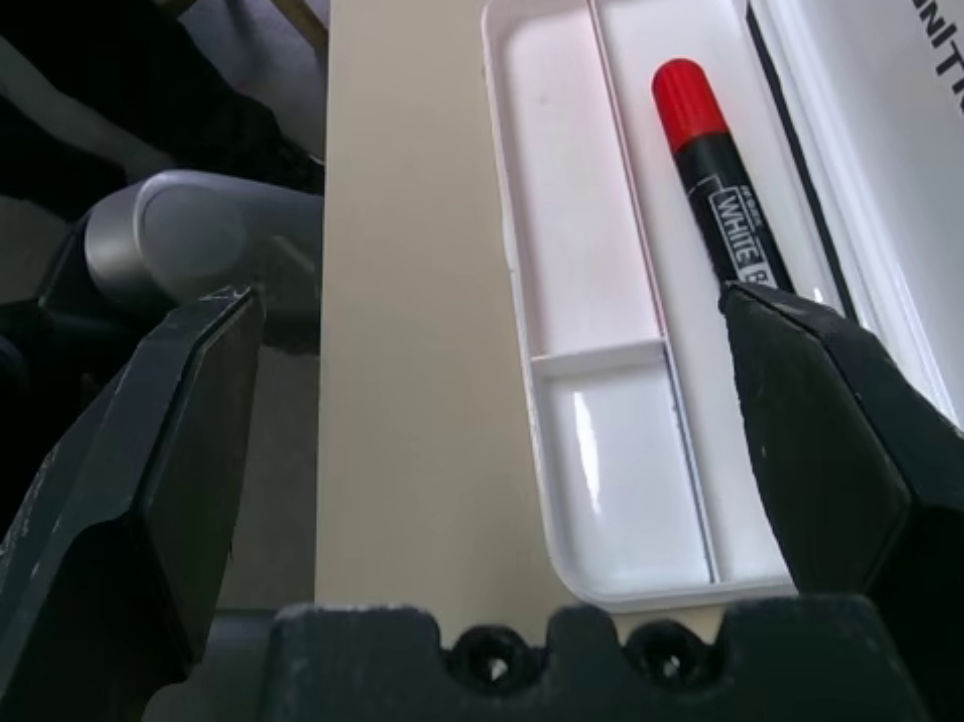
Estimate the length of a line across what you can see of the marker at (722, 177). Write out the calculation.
Real span ~ 1.7 cm
Opposite edges: (686, 192), (744, 169)
Span in pixels = sqrt((744 - 686)**2 + (192 - 169)**2) = 62 px
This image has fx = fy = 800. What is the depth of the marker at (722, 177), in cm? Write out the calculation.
Depth = focal length * real span / span in pixels = 800 * 1.7 / 62 = 21.9 cm
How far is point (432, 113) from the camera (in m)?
0.28
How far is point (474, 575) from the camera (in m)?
0.21
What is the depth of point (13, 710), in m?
0.06
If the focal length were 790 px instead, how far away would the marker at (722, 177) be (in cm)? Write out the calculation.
Depth = focal length * real span / span in pixels = 790 * 1.7 / 62 = 21.7 cm
